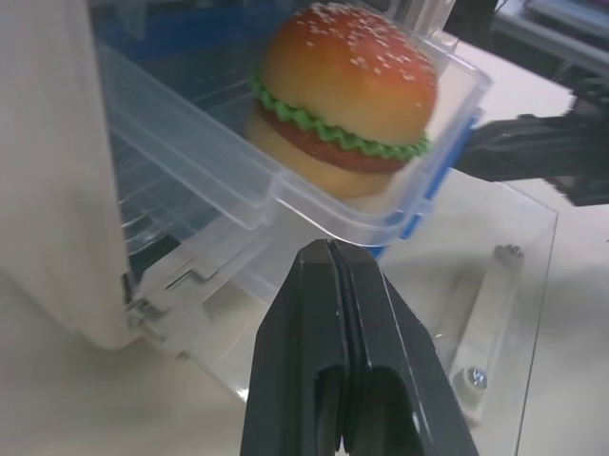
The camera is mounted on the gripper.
Input: I'd like the distance from the camera to the spot at pixel [480, 246]. I need it in centimetres. Leave out the unit.
Output: 25.4
Input: Find the depth of the spot at pixel [494, 158]. I need it in centimetres. Leave out the unit.
Output: 20.6
Input: what is distance of the spot at pixel [62, 313] to the camera
I need it in centimetres. Leave out the unit.
Output: 14.9
Input: Say how far the spot at pixel [44, 81] is from the spot at pixel [480, 246]. I need it in centimetres. Leave out the unit.
Output: 25.1
Input: Please tell me the depth of the spot at pixel [44, 81] as seen from the camera. I need it in centimetres. Leave out the unit.
Output: 8.4
Input: How far into the scene is the spot at pixel [82, 266], counting from the camera (centimetres)? Leave out the unit.
Output: 11.9
